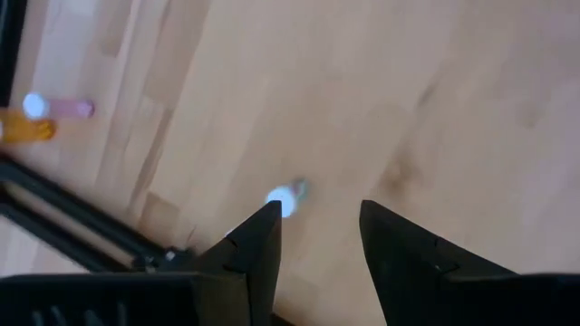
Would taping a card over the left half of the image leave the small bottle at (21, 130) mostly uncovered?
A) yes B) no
B
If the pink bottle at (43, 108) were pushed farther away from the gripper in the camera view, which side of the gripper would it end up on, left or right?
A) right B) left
B
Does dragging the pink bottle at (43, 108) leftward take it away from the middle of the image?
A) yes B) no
A
